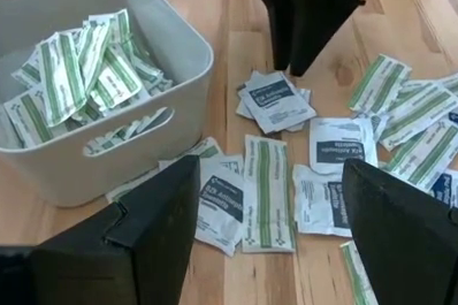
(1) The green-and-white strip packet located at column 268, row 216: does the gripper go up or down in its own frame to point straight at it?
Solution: down
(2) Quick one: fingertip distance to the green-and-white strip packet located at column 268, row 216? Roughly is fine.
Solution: roughly 15cm
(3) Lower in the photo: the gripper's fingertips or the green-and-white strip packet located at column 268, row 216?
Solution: the green-and-white strip packet located at column 268, row 216
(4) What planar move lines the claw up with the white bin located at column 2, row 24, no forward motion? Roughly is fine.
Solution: left by 22cm and up by 2cm
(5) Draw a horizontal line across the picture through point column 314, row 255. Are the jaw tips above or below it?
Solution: above
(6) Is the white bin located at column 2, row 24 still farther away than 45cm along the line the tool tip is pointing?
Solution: no
